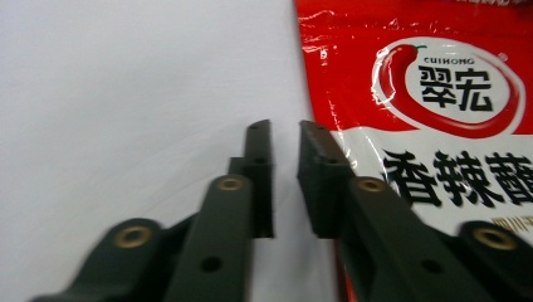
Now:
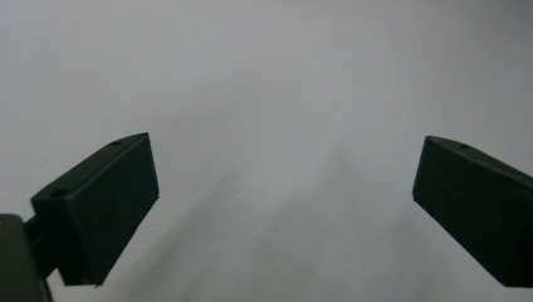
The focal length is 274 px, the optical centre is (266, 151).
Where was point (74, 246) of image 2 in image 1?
on the gripper
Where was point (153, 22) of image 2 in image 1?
[24, 96]
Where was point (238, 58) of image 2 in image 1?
[164, 162]
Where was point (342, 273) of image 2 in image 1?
out of view
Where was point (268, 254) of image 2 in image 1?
out of view
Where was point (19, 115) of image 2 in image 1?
out of view
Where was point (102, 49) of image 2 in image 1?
out of view
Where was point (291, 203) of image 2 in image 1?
out of view
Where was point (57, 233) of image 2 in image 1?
on the gripper
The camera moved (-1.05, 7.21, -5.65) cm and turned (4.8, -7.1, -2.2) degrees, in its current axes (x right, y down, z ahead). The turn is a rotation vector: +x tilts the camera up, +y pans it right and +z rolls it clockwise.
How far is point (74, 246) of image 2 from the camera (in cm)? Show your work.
In image 1: it moves with the camera, so can't triangulate
Estimated depth ≈ 5.5 cm
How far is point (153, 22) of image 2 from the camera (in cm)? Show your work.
In image 1: (24, 96)
Lens distortion: small
With the camera's turn undone = (24, 96) rotated by (-4.8, 7.1, 2.2) degrees = (83, 116)
Shift in y = 116 - 22 = 94 px
Pixels from centre = 116 - 151 = -35 px
Depth = (focal length · move down - pixels from centre · move ahead) / shift = (274 · 7.21 - (-35) · (-5.65)) / 94 = (1975.54 - 197.75) / 94 = 1777.79 / 94 = 18.9 cm
